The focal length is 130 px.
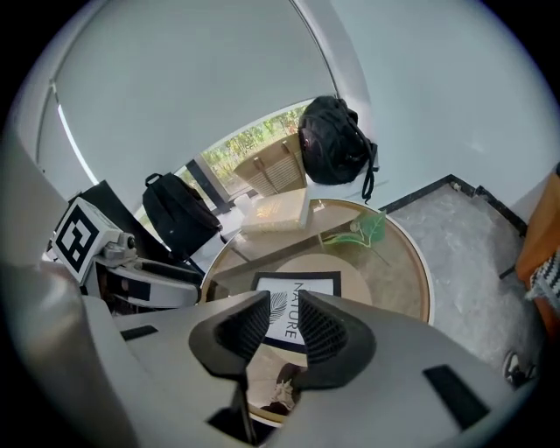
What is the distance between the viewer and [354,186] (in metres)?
0.641

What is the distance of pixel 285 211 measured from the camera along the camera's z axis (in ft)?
1.365

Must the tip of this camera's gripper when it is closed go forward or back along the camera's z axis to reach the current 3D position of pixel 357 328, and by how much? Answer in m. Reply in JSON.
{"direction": "back", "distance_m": 0.057}

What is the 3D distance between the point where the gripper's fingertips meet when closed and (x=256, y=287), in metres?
0.225

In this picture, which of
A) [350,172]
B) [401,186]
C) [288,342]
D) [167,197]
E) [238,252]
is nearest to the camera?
[288,342]

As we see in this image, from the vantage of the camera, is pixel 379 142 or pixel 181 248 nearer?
pixel 379 142

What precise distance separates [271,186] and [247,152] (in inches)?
19.55

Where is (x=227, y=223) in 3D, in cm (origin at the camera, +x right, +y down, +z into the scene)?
(-34.8, -1.0, 79.3)

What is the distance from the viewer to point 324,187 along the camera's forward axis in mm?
651

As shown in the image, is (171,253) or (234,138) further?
(234,138)

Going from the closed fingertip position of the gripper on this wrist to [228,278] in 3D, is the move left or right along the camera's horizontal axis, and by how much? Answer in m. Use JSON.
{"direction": "left", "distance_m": 0.162}

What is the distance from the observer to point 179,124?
0.500 m

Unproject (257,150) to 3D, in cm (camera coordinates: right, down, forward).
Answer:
(-11.9, -35.7, 58.2)

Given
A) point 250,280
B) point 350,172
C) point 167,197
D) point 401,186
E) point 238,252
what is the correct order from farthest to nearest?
point 401,186 > point 167,197 > point 350,172 > point 238,252 > point 250,280

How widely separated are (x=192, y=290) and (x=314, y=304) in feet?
0.422

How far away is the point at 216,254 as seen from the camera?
79.3 cm

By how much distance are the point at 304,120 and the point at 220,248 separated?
2.694ft

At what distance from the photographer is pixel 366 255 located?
258mm

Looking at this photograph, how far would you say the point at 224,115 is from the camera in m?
0.533

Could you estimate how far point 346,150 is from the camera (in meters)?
0.444

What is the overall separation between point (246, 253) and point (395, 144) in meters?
0.910

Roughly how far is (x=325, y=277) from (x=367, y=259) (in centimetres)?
10.0

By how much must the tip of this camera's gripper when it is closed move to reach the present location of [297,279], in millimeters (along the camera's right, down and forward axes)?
(41, 66, 171)

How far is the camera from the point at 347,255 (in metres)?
0.274

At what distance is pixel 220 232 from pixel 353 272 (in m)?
0.708

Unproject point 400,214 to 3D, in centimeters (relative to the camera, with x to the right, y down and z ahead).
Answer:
(87.0, -7.7, 79.0)

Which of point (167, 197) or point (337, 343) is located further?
point (167, 197)
